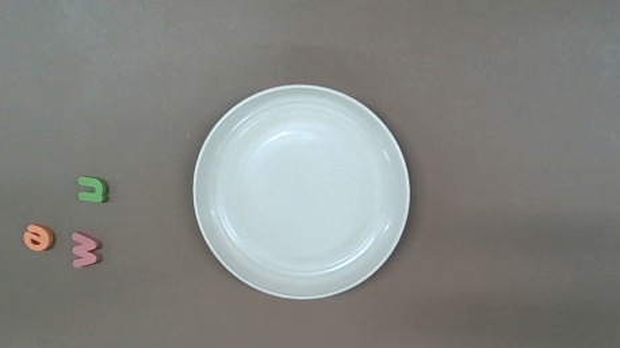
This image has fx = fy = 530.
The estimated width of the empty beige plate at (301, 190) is 0.200m.
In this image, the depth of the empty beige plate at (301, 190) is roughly 0.500m.
